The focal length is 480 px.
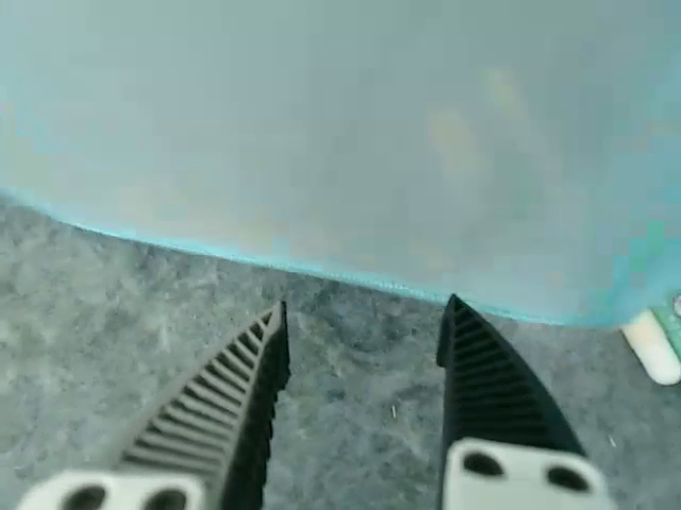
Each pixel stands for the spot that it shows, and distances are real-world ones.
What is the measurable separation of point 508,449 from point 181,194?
0.14 m

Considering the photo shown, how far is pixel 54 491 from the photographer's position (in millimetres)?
69

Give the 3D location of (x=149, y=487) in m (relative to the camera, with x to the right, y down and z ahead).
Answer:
(-0.028, 0.033, 0.071)

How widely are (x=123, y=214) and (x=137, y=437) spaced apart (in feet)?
0.40

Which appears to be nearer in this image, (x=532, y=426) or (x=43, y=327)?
(x=532, y=426)

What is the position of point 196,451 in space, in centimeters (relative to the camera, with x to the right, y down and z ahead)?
(-2.4, 3.2, 8.0)

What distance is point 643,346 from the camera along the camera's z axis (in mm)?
164

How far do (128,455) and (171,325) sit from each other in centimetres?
10.3

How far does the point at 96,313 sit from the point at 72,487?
12.3 centimetres

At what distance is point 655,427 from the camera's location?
0.525 ft

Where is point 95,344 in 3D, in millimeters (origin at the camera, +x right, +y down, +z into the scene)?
(-90, 31, 178)

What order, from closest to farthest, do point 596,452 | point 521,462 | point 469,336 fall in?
point 521,462 → point 469,336 → point 596,452

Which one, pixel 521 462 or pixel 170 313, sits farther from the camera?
pixel 170 313

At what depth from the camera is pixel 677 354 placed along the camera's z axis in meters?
0.16

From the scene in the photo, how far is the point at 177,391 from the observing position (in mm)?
92

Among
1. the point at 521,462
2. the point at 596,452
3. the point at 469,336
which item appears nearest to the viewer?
the point at 521,462

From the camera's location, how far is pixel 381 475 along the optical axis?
16.2 cm

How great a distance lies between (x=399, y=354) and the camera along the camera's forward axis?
0.17m

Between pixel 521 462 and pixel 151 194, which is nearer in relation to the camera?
pixel 521 462

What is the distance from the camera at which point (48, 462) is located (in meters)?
0.17

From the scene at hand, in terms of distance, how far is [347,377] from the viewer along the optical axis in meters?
0.17

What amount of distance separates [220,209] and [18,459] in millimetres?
114

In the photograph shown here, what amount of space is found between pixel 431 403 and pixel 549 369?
0.139 ft
